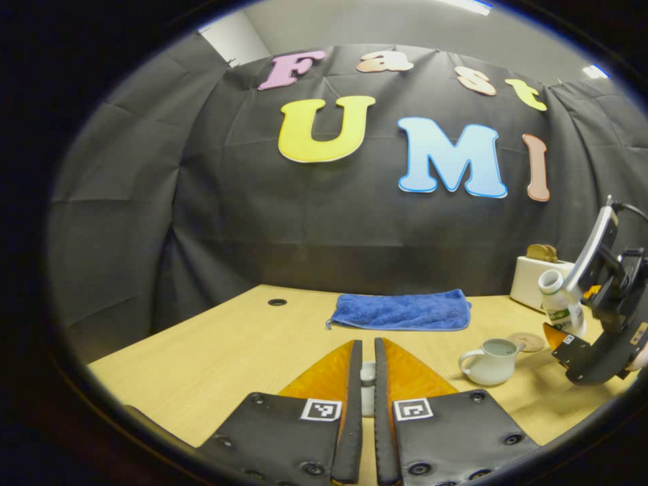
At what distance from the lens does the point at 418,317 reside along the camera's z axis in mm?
465

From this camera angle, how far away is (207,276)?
2.456 feet

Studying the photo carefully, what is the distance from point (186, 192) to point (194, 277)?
1.227ft

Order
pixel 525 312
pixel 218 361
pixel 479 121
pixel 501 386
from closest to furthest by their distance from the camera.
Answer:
pixel 501 386 < pixel 218 361 < pixel 525 312 < pixel 479 121

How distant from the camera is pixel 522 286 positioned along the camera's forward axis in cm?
48.5

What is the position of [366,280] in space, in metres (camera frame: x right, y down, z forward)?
(0.138, 0.142, 0.710)

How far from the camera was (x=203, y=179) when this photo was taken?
712mm

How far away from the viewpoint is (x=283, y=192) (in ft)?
2.307

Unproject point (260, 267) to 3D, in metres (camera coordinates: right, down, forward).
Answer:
(-0.237, 0.099, 0.775)

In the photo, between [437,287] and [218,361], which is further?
[437,287]

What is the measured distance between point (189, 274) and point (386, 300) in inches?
28.84

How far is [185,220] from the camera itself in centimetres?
72.6

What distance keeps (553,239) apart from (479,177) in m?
0.464

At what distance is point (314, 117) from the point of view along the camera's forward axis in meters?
0.681

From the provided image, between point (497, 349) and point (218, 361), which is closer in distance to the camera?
point (497, 349)

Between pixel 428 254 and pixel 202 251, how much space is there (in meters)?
0.817

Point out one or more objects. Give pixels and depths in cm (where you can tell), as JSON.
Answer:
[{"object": "coaster", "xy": [530, 341], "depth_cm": 25.9}, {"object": "water bottle", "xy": [563, 307]}, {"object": "small white teapot lid", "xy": [368, 387]}, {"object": "open teapot", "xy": [492, 360], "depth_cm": 19.1}]

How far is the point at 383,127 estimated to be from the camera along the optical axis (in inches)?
25.36
